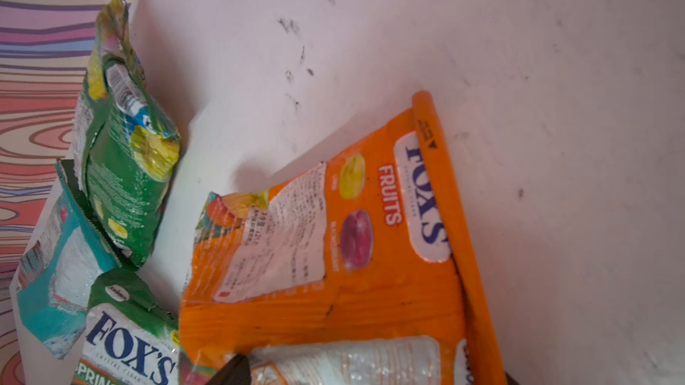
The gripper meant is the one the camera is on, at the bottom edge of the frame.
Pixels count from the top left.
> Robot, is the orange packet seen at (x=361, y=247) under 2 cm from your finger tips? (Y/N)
N
